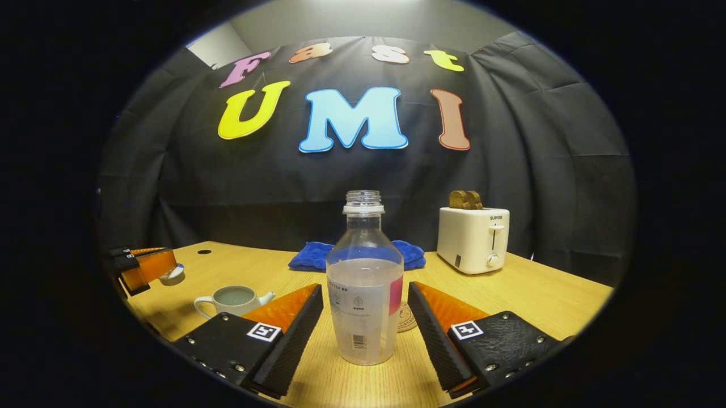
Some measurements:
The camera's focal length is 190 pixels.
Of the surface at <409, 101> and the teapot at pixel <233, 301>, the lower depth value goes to the teapot at pixel <233, 301>.
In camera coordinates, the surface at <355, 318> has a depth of 12 cm.
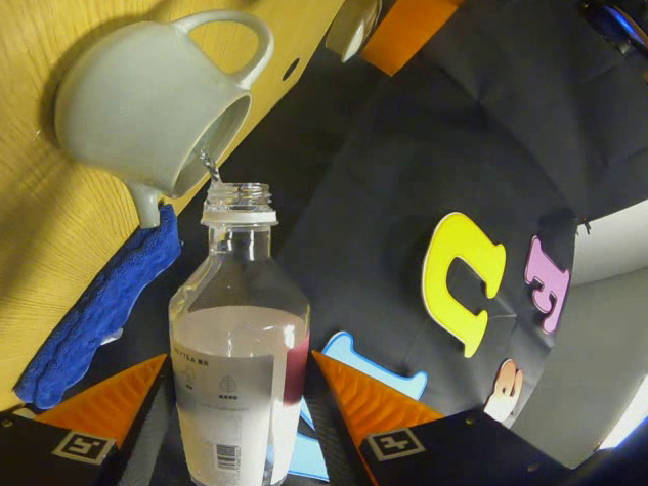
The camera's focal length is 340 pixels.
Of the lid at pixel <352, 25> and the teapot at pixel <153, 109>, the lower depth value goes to the teapot.
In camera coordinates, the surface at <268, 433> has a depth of 12 cm.
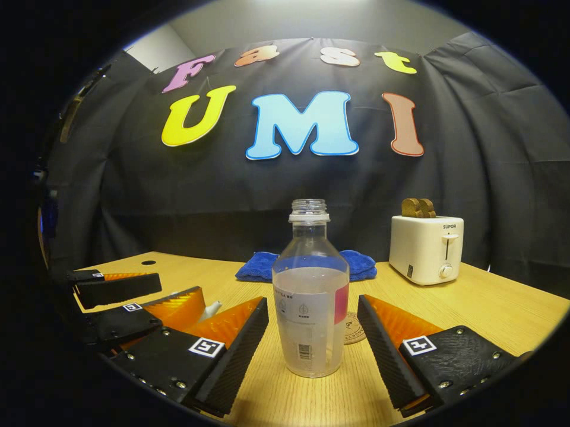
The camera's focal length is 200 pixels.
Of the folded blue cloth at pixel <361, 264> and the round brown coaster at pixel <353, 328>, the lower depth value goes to the round brown coaster.
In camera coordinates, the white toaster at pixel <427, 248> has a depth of 30 cm.
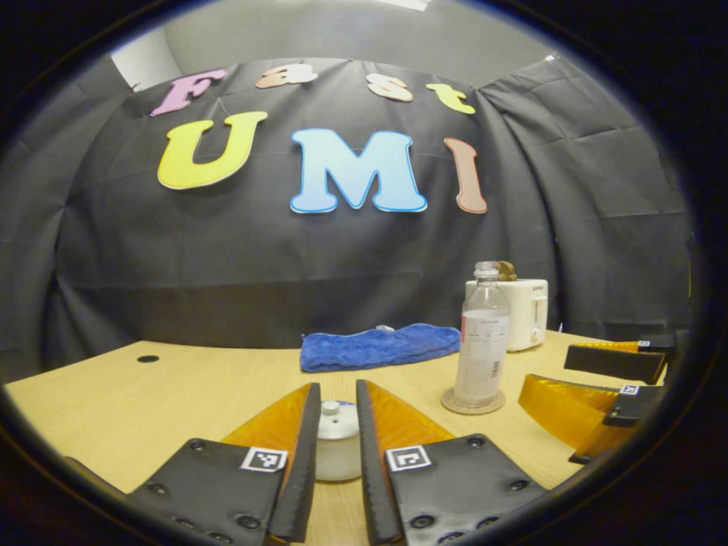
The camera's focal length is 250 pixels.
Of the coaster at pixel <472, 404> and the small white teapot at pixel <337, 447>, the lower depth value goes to the small white teapot.
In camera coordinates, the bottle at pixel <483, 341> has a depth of 25 cm.
